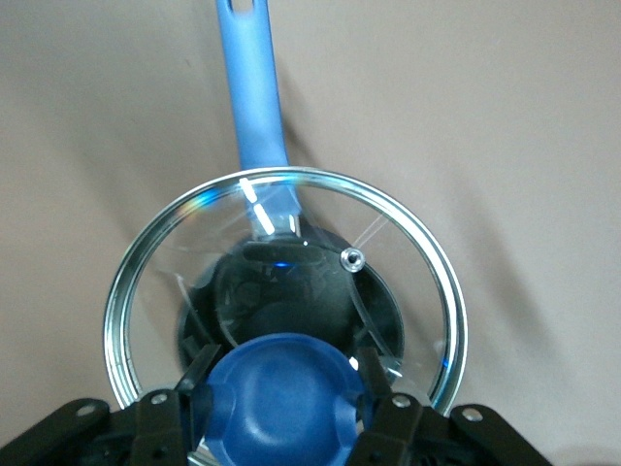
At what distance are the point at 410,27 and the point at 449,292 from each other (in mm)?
235

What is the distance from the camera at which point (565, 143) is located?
0.331 m

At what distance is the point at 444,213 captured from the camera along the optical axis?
1.123 ft

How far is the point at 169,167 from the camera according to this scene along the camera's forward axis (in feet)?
1.074

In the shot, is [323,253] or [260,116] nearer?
[323,253]

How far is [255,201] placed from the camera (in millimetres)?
194

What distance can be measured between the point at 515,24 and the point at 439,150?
0.117 meters

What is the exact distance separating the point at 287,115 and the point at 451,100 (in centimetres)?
14.1

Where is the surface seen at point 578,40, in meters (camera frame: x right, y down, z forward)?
(0.222, -0.165, 0.312)

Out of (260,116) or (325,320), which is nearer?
(325,320)

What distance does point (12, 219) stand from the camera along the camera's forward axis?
333 millimetres

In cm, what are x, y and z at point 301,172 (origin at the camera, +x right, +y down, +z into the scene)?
(-0.6, -3.1, 17.9)

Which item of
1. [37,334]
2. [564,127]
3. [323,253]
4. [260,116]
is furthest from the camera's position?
[37,334]

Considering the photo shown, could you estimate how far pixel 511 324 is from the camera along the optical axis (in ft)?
1.212

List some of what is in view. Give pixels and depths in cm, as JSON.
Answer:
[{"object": "blue knob", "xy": [283, 393], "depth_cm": 13.9}]

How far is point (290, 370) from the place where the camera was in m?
0.141

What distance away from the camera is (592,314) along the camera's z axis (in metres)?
0.369

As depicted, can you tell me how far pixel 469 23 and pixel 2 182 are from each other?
1.378 ft
